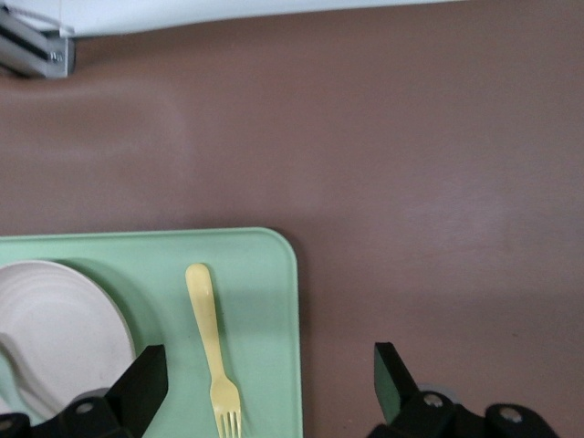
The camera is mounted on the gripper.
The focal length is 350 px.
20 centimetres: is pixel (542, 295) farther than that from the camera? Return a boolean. true
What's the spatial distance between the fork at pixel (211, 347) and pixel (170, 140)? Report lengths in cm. roughly 19.4 centimetres
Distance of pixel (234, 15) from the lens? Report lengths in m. roughly 0.316 metres
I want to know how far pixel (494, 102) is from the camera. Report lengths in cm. roughly 29.4 centimetres
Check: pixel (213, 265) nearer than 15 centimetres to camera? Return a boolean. false
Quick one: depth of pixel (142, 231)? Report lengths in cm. roughly 32.6 centimetres
